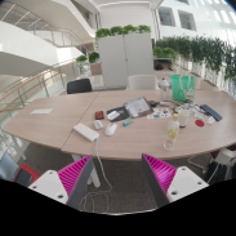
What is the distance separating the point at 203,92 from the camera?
1175 millimetres

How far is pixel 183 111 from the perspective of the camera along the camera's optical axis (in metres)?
0.715

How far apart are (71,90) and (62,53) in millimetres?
3467

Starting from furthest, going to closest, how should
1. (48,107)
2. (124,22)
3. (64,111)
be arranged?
(124,22)
(48,107)
(64,111)

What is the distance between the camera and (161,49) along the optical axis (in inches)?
106.17

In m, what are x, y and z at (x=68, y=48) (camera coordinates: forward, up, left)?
(4.304, 3.340, 2.367)

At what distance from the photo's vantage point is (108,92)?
1.436 m

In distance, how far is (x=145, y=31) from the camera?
2.517 meters

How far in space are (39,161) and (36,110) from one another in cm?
79.6

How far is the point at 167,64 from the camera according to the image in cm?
298.3

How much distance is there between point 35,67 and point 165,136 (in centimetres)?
425.3

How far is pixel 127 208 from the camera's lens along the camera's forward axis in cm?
86.0

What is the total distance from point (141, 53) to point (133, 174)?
302.9 cm

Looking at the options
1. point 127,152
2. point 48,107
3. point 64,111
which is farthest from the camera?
point 48,107

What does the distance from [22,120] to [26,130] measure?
36.2 cm

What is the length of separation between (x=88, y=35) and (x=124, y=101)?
7774 mm

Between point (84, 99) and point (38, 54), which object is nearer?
point (84, 99)

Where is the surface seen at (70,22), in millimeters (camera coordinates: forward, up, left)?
(4145, 5379, 2703)

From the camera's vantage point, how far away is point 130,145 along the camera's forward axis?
0.669 meters

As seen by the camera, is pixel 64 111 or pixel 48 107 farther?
pixel 48 107

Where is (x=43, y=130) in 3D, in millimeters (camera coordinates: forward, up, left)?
(869, -127, 687)

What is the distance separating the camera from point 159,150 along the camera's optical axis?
599 millimetres

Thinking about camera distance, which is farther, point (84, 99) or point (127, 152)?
point (84, 99)
